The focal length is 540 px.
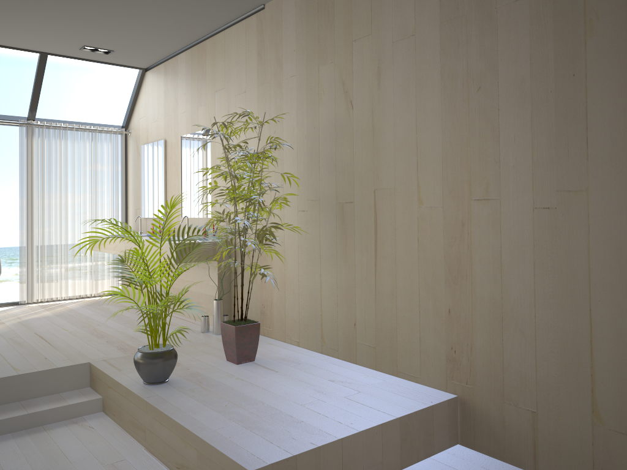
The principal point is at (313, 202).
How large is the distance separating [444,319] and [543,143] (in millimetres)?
1118

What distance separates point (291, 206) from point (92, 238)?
328 cm

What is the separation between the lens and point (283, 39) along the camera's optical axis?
430 centimetres

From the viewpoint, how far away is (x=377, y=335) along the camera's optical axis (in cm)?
348

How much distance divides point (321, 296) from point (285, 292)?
453mm

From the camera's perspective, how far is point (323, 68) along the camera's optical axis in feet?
12.8

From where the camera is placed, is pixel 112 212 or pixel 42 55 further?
pixel 112 212

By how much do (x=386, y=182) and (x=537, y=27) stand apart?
1.25 m

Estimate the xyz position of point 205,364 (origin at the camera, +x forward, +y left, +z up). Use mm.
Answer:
(3674, 733, -1098)

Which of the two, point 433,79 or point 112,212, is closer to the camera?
point 433,79

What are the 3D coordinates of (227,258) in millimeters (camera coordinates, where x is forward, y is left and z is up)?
(4905, 778, -508)

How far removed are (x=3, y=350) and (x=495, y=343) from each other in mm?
3547

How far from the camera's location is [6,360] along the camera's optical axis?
12.5ft

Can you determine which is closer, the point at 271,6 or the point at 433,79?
the point at 433,79

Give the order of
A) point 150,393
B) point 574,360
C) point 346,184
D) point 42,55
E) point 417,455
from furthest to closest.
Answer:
point 42,55 > point 346,184 > point 150,393 > point 417,455 > point 574,360

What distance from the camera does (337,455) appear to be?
2.44 meters

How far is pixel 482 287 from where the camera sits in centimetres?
288

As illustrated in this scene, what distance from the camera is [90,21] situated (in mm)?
4846

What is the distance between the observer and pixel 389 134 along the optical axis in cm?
341

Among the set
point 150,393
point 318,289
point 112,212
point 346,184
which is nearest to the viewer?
point 150,393

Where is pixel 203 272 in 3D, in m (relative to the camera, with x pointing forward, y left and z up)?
(5.05, 1.02, -0.65)

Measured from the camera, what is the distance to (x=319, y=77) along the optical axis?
3943 millimetres

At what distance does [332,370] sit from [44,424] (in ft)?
5.90
